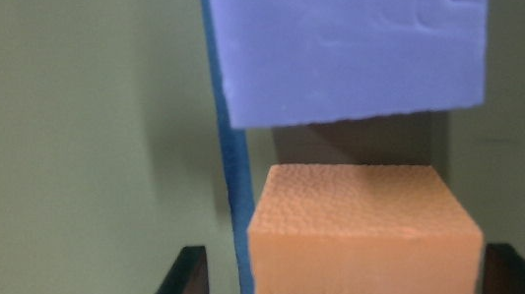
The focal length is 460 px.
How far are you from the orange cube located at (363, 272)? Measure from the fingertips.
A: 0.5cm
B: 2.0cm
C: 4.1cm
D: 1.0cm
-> C
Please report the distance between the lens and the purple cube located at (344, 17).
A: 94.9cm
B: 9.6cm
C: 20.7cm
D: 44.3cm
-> B
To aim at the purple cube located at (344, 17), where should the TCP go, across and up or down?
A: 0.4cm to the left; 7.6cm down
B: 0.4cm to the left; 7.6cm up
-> B
